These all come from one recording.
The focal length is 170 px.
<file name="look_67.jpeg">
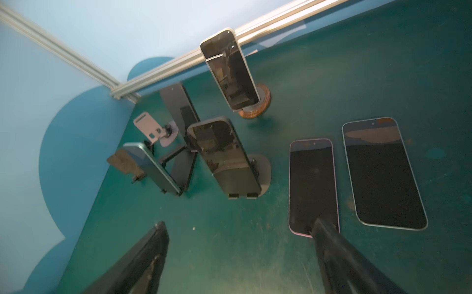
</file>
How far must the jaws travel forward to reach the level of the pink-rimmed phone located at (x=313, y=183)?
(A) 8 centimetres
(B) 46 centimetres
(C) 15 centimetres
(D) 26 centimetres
C
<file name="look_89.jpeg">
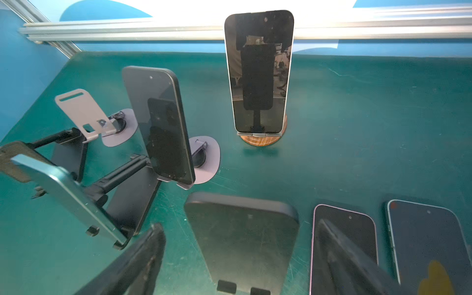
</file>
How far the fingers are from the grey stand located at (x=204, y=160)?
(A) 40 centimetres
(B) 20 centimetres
B
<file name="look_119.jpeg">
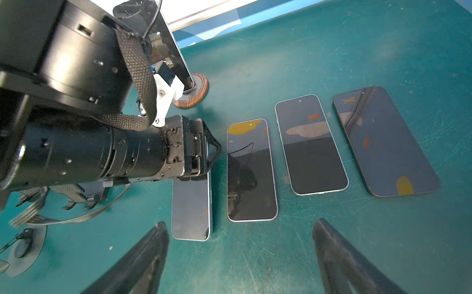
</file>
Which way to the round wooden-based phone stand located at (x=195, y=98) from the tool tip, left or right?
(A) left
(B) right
A
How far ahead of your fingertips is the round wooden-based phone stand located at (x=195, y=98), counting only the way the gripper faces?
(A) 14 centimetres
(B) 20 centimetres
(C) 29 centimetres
C
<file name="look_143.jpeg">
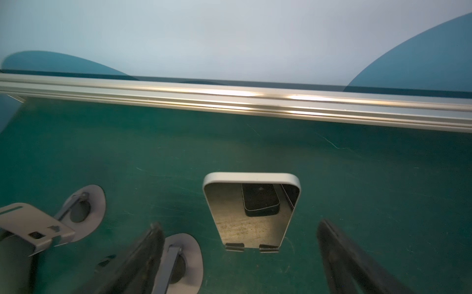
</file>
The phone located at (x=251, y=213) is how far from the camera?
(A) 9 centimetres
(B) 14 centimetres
B
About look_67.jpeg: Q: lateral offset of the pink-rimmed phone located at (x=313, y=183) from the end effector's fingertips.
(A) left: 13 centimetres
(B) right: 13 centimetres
B
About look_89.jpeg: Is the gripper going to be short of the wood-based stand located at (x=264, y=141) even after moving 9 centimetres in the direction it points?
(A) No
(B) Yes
B
